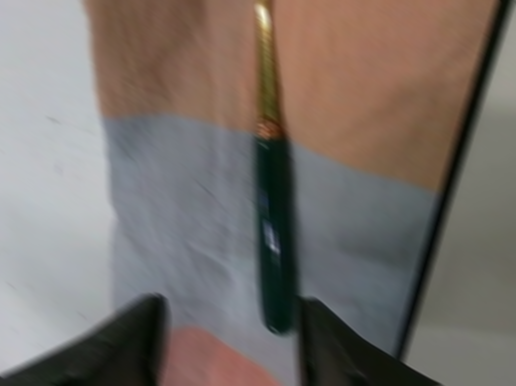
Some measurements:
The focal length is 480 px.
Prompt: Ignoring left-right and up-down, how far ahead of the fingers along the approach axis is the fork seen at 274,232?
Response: Estimated 2.9 cm.

